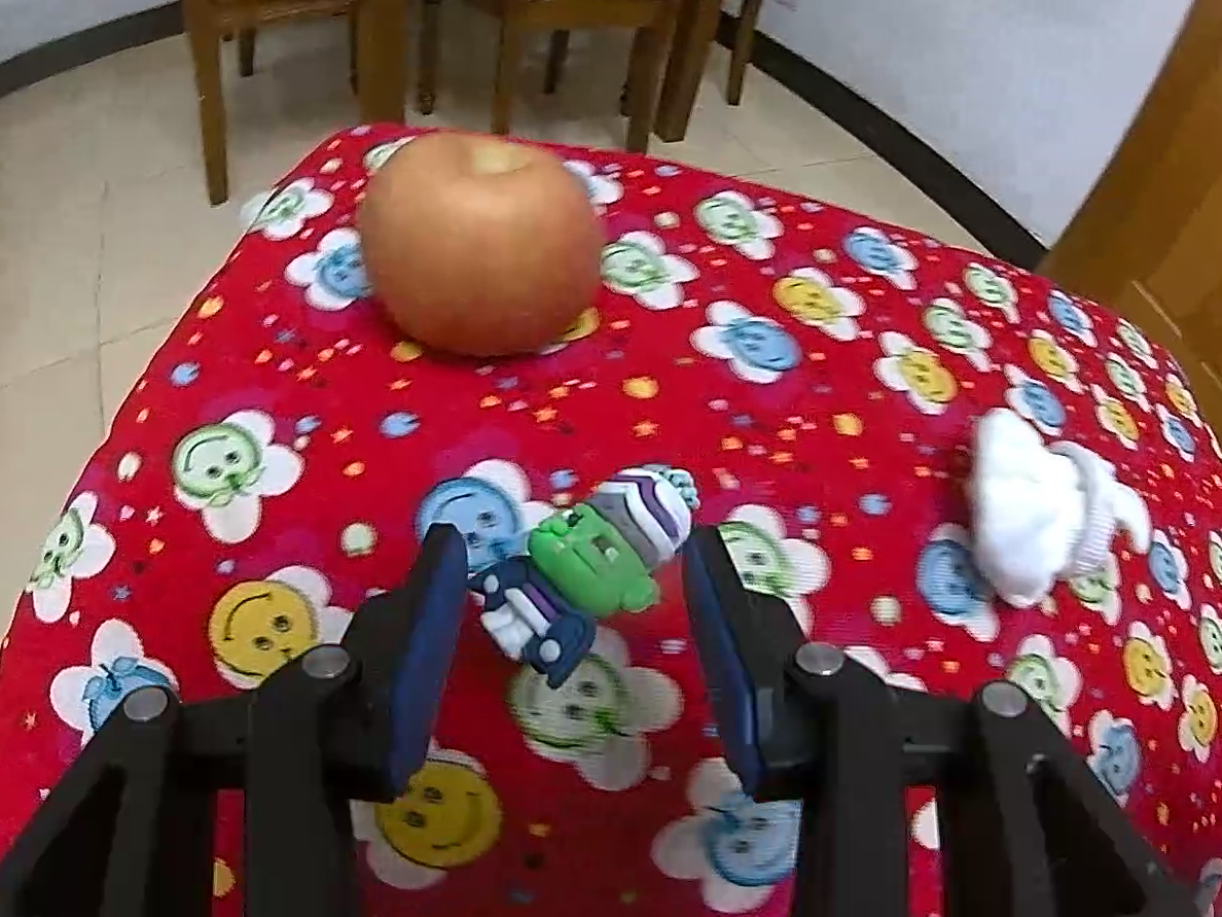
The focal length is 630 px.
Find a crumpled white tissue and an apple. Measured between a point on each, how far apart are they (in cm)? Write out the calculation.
Crumpled white tissue: pixel (1037, 518), depth ≈ 15.2 cm
Apple: pixel (481, 245), depth ≈ 16.4 cm
Offset across the image ≈ 18.2 cm
Depth offset = 16.4 − 15.2 = 1.2 cm
Distance = √(offset across the image² + depth offset²) = √(18.2² + 1.2²) = 18.2 cm
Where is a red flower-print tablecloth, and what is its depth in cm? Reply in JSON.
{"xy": [795, 399], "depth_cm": 20.5}
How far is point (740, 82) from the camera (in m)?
1.606
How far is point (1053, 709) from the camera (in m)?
0.138
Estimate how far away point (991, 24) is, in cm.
118.3
